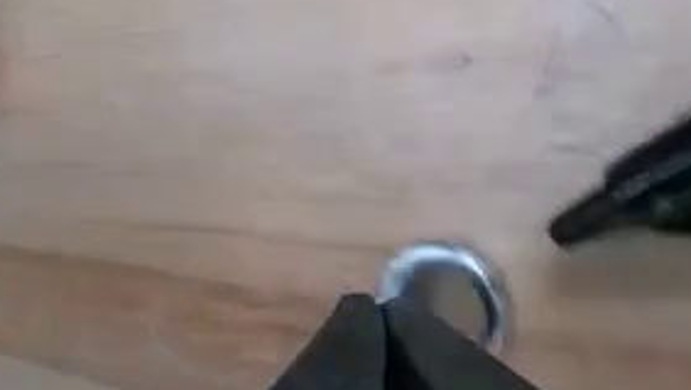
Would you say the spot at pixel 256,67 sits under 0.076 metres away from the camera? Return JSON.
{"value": false}
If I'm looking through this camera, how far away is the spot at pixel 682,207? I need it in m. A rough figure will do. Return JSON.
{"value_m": 0.10}
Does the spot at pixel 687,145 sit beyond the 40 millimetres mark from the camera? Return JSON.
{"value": true}
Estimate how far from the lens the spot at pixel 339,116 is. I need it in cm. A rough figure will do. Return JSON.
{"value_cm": 13}
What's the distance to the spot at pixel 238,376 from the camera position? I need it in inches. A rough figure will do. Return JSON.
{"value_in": 6}
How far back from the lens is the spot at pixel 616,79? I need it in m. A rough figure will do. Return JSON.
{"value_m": 0.11}
